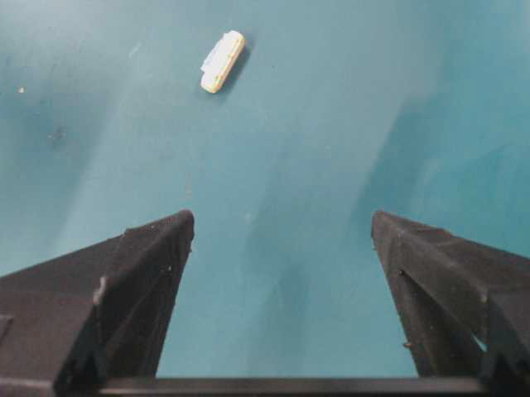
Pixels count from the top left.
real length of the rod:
1.0 inches.
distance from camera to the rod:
7.7 inches.
